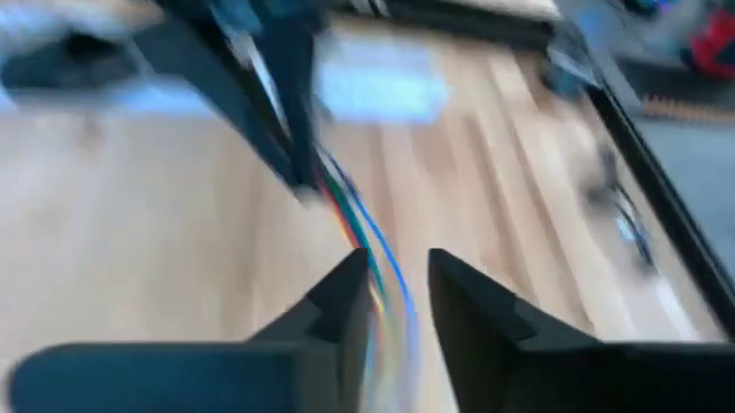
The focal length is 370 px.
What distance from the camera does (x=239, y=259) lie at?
0.262m

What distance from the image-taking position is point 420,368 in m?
0.254

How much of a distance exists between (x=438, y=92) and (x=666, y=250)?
0.287 m

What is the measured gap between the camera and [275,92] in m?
0.156

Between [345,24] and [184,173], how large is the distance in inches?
10.59

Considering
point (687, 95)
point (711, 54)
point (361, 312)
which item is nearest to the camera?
point (361, 312)

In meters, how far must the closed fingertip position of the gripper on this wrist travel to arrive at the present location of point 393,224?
0.201

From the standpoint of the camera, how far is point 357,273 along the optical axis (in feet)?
0.281

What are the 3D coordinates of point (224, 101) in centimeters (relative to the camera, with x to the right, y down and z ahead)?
(-5.7, -4.2, 15.2)

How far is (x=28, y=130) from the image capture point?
0.895ft

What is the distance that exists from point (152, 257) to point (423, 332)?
0.193 m

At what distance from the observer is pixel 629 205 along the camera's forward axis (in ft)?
1.288

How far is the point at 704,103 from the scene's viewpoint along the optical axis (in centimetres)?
214.7

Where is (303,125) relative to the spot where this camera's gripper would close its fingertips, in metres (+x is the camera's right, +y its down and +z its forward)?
(-0.037, -0.053, 0.053)

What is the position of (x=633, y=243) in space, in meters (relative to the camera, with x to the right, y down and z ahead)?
(0.268, 0.039, 0.368)

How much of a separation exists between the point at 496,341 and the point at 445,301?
0.026 meters

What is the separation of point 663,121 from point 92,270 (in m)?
2.593

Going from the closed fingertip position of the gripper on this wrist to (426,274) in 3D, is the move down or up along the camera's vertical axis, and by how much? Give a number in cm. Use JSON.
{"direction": "down", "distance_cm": 3.6}

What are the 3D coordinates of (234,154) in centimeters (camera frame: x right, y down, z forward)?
(-10.7, -4.2, 30.7)

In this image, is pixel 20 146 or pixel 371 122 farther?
pixel 371 122

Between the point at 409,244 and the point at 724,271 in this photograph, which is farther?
the point at 724,271

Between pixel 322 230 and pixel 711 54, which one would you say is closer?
pixel 322 230

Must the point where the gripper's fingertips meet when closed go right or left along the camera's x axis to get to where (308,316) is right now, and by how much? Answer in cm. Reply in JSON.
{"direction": "left", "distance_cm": 2.1}

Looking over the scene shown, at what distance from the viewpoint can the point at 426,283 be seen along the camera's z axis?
11.35 inches

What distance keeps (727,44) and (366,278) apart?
11.057ft

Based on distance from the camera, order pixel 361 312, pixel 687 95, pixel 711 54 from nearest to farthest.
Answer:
pixel 361 312 → pixel 687 95 → pixel 711 54

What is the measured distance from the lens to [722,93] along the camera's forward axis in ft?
7.457
